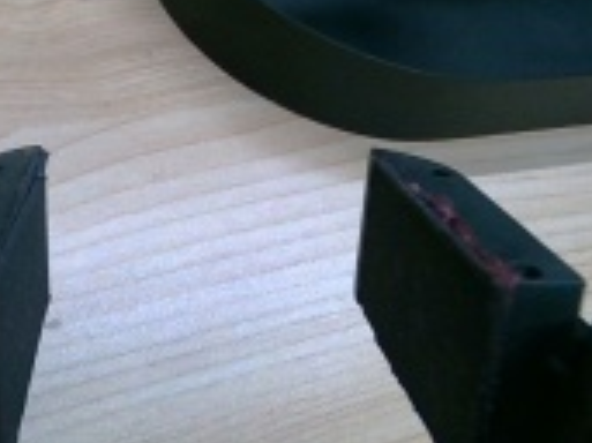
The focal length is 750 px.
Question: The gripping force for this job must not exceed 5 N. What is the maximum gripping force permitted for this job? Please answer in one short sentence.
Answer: The maximum permitted gripping force is 5 N.

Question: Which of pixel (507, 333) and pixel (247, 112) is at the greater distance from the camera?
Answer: pixel (247, 112)

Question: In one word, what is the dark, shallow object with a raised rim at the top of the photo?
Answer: Tray

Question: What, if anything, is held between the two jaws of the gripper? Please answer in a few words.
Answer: Nothing is being held

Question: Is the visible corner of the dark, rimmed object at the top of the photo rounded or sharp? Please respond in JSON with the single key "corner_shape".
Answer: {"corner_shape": "rounded"}

